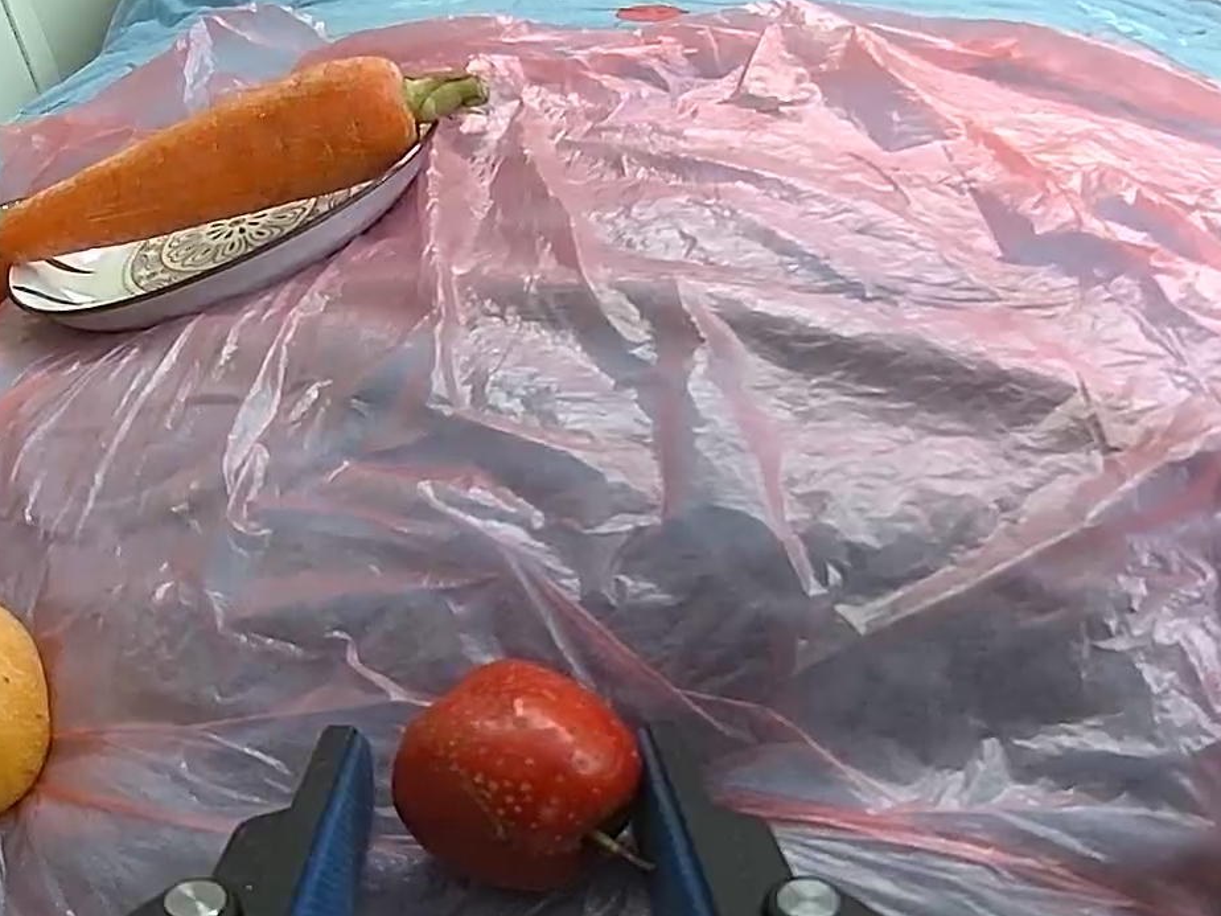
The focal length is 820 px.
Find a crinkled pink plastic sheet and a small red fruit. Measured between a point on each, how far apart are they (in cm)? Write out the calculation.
Crinkled pink plastic sheet: pixel (953, 420), depth ≈ 13.3 cm
Small red fruit: pixel (505, 779), depth ≈ 9.9 cm
Offset across the image ≈ 9.8 cm
Depth offset = 13.3 - 9.9 = 3.4 cm
Straight-line distance = sqrt(offset across the image^2 + depth offset^2) = sqrt(9.8^2 + 3.4^2) = 10.4 cm
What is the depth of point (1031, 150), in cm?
20.4
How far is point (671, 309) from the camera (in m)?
0.169
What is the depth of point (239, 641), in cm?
14.4
